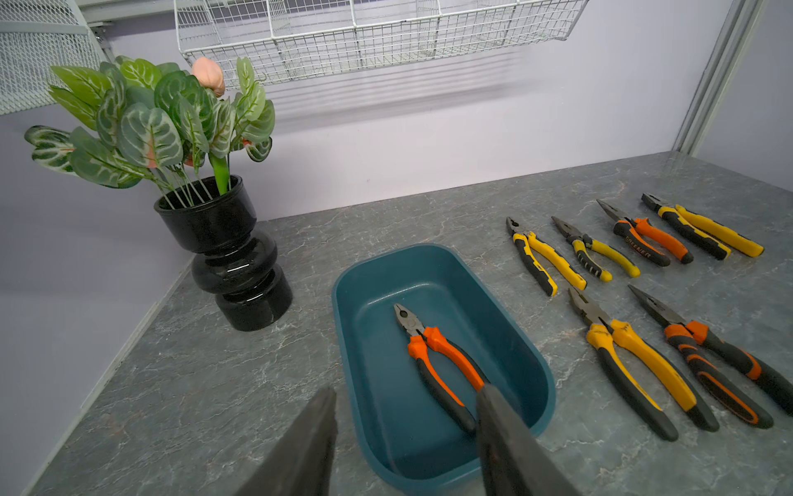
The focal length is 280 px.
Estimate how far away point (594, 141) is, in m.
0.662
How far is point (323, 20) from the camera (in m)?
0.492
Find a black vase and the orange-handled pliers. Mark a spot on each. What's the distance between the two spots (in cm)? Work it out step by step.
Black vase: at (238, 273), depth ≈ 34.8 cm
Orange-handled pliers: at (425, 336), depth ≈ 32.8 cm
Difference in the image plane ≈ 24.2 cm
Depth difference = 34.8 − 32.8 = 2.0 cm
Total distance = √(difference in the image plane² + depth difference²) = √(24.2² + 2.0²) = 24.3 cm
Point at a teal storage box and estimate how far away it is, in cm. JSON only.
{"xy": [419, 451], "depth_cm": 25.3}
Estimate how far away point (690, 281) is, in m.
0.367
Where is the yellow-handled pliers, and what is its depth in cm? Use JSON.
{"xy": [527, 242], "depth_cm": 44.7}
